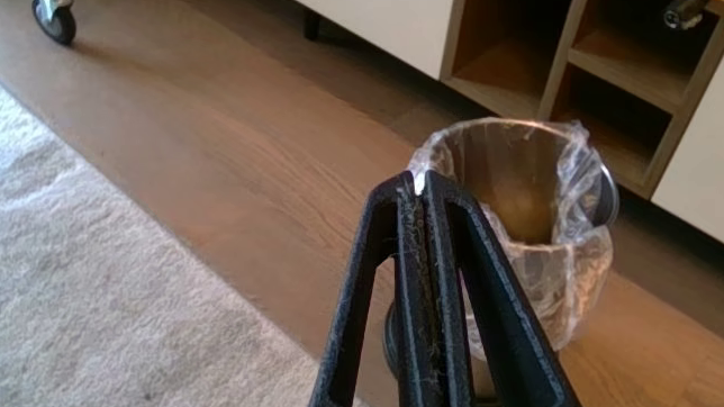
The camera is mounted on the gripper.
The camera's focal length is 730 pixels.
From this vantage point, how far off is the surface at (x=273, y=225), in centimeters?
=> about 110.9 centimeters
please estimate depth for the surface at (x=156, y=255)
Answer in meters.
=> about 1.048 meters
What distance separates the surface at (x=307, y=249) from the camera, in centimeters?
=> about 108.0 centimeters
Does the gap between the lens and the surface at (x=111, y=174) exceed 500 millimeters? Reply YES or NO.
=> YES
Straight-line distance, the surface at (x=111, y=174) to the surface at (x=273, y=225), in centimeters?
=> about 28.1 centimeters
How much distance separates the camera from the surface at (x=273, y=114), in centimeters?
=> about 130.3 centimeters
